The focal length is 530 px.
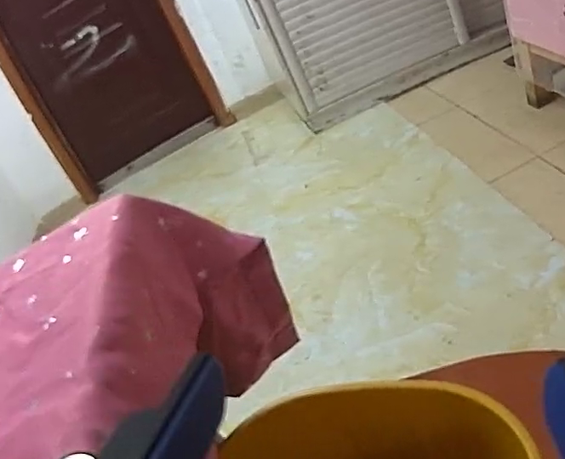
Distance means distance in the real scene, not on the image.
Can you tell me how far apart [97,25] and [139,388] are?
2.451 m

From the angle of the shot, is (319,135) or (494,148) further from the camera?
(319,135)

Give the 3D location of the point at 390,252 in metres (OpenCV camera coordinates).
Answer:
(0.287, 0.062, 1.371)

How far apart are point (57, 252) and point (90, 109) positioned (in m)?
2.331

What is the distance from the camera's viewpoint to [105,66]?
241.2 cm

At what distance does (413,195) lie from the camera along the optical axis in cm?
152.0

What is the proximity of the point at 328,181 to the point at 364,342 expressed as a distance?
740 mm

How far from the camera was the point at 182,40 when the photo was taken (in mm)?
2374

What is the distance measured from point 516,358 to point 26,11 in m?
2.556

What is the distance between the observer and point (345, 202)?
1649 millimetres

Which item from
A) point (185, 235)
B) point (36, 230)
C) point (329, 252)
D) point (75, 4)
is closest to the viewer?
point (185, 235)

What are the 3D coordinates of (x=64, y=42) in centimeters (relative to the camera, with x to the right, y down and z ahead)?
(-110.2, -89.8, 230.1)

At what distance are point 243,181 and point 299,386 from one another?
1.070 m

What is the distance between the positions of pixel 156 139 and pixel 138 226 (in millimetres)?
2371

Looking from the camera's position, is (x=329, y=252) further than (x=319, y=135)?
No

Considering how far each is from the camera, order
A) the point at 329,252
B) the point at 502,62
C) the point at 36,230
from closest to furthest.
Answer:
the point at 329,252 < the point at 502,62 < the point at 36,230

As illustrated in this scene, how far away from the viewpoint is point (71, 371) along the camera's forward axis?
0.264 meters

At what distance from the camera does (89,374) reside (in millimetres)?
258

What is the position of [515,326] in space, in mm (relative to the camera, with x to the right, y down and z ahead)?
(486, 208, 1016)

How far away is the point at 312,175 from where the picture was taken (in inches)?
73.23

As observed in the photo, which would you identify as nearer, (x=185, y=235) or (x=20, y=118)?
(x=185, y=235)

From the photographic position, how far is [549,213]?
1211 mm

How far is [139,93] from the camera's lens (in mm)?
2518
